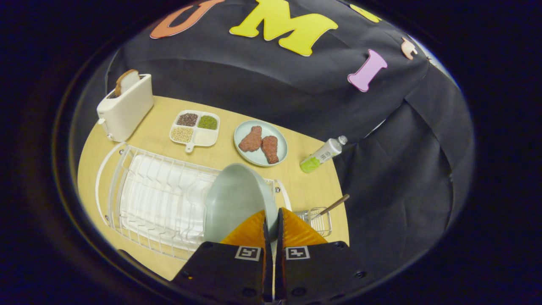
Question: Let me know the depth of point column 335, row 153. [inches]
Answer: Roughly 16 in.

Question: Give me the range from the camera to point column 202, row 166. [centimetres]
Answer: Somewhere near 33 cm.

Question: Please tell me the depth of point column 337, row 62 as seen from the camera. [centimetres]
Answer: Depth: 39 cm.

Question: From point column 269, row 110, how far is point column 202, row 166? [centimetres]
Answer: The distance is about 44 cm.

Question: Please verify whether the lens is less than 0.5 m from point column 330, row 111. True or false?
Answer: False.

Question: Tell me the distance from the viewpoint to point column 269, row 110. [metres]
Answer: I'd say 0.63 m.

